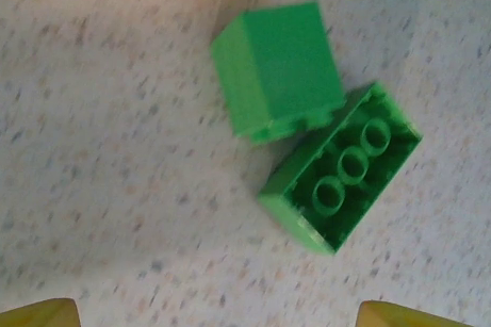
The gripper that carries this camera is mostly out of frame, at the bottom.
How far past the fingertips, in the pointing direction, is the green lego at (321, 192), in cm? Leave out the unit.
7.0
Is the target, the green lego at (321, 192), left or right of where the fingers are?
right
